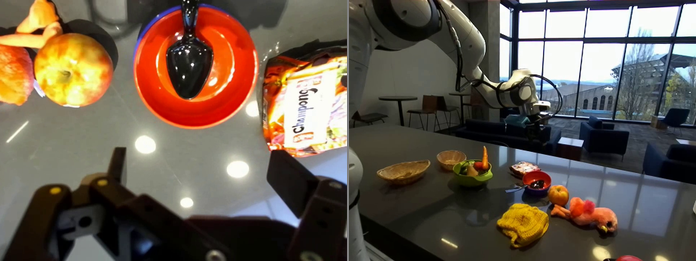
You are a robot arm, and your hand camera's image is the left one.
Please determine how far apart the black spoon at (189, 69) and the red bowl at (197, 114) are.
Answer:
Roughly 0.061 m
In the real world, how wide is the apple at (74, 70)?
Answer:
Roughly 0.082 m
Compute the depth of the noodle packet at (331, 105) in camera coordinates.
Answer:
Roughly 0.331 m
